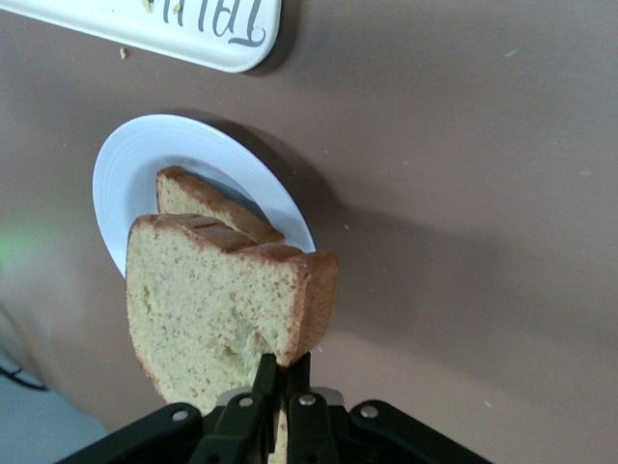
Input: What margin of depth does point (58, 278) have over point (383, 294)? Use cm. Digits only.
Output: 21.0
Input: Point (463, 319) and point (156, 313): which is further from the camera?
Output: point (463, 319)
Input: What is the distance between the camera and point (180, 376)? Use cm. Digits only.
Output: 20.1
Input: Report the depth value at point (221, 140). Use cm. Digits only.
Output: 24.6
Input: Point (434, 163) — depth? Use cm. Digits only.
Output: 22.8
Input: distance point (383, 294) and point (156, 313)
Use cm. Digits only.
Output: 16.3
